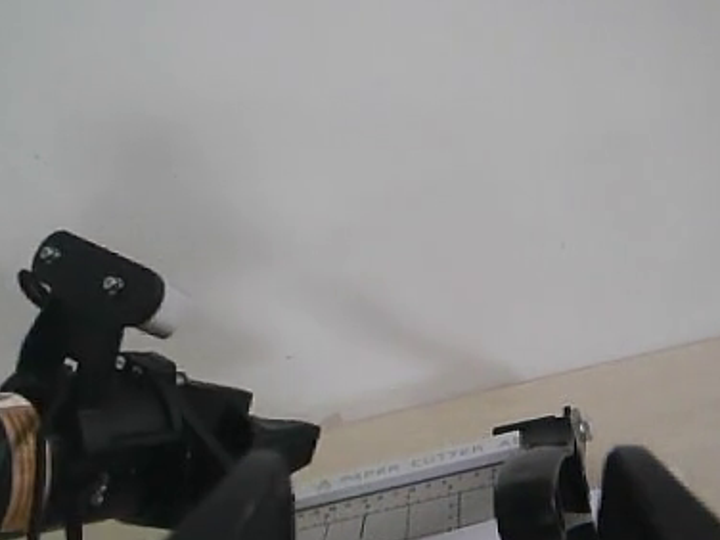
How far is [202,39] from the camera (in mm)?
614

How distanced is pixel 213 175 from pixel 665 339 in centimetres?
34.0

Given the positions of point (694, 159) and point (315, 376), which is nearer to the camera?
point (694, 159)

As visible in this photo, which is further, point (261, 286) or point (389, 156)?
point (261, 286)

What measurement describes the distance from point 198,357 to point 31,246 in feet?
0.463

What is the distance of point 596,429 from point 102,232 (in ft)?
1.211

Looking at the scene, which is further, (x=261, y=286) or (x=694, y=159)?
(x=261, y=286)

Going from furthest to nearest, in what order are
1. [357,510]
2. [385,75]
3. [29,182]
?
[29,182], [385,75], [357,510]

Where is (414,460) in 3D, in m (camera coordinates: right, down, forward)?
(0.033, 0.116, 0.576)

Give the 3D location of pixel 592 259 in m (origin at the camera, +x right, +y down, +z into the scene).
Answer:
(0.162, -0.007, 0.646)

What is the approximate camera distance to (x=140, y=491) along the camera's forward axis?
0.409m

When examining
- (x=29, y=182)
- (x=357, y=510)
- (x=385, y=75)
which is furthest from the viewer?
(x=29, y=182)

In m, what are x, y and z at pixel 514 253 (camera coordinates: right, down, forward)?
(0.108, -0.011, 0.652)

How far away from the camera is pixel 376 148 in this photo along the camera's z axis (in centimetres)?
63.1

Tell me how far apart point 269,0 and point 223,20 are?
0.033 meters

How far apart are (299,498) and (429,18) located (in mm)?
306

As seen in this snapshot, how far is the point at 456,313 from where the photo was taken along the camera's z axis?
0.680 m

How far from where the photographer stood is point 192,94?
63.2cm

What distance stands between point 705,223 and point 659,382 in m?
0.114

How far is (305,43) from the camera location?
1.987 ft

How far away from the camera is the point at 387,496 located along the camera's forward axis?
0.561 metres

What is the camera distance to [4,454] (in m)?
0.360

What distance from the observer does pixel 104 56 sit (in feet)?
2.063
